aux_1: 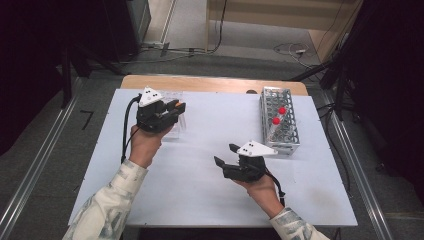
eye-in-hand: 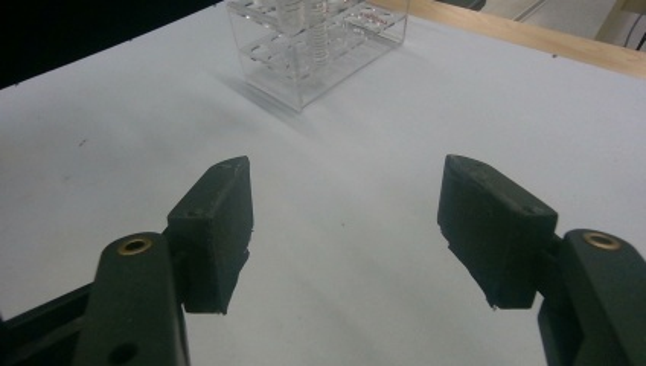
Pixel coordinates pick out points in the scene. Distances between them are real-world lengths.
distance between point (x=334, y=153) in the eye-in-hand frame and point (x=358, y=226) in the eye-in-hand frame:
68 mm
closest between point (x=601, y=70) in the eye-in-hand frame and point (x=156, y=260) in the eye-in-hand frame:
Point (x=156, y=260) in the eye-in-hand frame
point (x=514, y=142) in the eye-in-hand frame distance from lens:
249 mm
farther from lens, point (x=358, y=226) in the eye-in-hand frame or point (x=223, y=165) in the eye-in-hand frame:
Point (x=358, y=226) in the eye-in-hand frame
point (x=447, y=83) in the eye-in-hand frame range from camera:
304 mm
